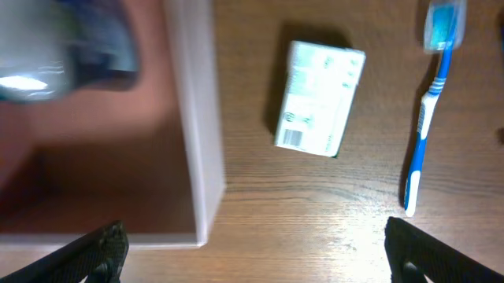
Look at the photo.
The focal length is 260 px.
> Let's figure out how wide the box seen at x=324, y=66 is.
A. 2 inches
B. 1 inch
A.
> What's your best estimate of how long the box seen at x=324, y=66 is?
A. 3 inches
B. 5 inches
A.
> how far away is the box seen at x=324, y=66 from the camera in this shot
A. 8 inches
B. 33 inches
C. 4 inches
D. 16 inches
A.
